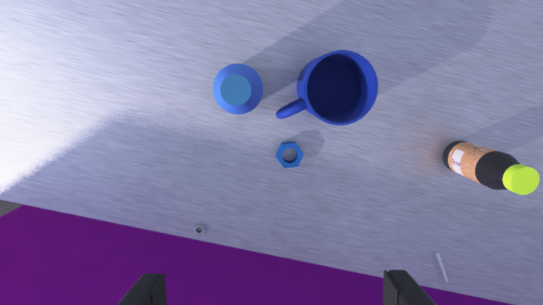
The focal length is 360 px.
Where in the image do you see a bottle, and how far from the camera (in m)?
(237, 89), 0.348 m

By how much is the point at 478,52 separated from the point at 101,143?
51.4 cm

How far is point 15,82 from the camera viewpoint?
0.46 meters

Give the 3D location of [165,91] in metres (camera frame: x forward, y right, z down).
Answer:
(0.471, -0.138, -0.080)

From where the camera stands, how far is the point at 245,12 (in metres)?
0.46

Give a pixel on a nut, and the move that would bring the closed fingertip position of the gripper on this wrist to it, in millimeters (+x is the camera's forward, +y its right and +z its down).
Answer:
[293,162], offset (343, 28, -39)

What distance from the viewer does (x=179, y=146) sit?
0.49 m

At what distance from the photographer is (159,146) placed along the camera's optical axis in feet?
1.59

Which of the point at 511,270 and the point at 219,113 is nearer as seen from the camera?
the point at 219,113

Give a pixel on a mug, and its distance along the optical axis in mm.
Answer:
(335, 88), 474 mm

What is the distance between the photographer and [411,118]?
489 mm

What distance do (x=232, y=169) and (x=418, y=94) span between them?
0.890 feet

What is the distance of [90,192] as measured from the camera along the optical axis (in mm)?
494

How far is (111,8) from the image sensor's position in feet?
1.48

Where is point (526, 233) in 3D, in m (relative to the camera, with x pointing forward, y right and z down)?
(0.528, 0.373, 0.118)

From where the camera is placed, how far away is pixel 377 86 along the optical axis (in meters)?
0.40

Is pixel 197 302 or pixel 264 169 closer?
pixel 264 169

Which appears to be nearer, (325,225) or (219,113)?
(219,113)

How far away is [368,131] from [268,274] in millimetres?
649

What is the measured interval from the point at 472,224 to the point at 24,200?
0.63 m
